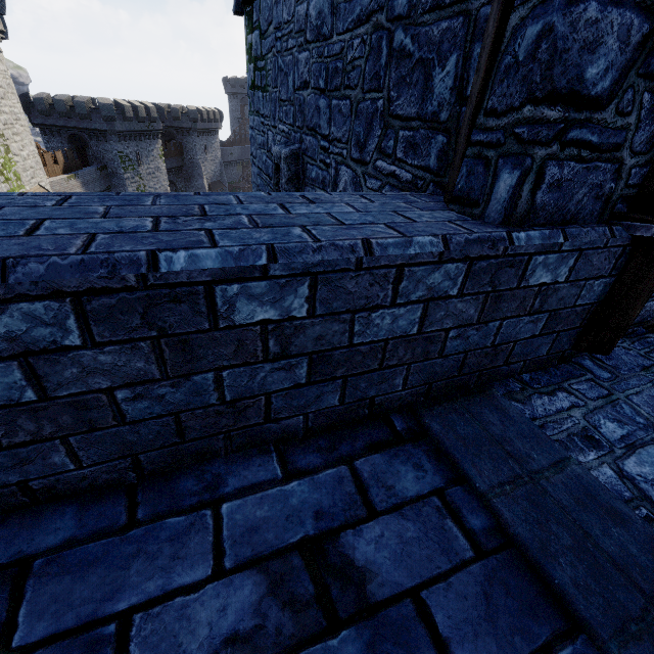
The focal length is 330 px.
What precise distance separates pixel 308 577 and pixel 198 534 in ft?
1.49

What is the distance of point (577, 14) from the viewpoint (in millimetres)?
1238

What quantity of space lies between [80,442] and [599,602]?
198 centimetres

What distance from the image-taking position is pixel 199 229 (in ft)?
4.09

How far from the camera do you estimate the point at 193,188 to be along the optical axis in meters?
60.3

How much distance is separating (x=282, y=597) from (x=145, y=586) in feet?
1.57

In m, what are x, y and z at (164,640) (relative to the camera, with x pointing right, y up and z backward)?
(-0.51, -0.98, -1.03)

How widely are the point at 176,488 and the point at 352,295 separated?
1.13 meters

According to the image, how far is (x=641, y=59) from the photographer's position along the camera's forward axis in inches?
54.3

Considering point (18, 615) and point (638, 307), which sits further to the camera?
point (638, 307)

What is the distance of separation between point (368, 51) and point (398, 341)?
2.74 m

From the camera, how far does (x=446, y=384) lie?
1.96m

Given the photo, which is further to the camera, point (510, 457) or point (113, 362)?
point (510, 457)

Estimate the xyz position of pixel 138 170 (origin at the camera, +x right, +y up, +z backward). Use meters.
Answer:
(-25.39, 21.12, -44.03)

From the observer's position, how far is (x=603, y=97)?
1.41 meters

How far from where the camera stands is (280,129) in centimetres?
551

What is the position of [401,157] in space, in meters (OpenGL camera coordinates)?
(0.59, 1.35, -2.61)

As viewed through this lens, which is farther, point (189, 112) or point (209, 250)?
point (189, 112)

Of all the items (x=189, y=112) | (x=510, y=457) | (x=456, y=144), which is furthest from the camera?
(x=189, y=112)

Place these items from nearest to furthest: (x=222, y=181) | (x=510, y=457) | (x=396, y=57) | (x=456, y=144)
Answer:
1. (x=510, y=457)
2. (x=456, y=144)
3. (x=396, y=57)
4. (x=222, y=181)

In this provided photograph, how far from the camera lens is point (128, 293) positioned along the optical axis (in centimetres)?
102

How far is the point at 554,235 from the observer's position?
1.65 m

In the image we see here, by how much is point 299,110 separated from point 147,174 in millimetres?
51631
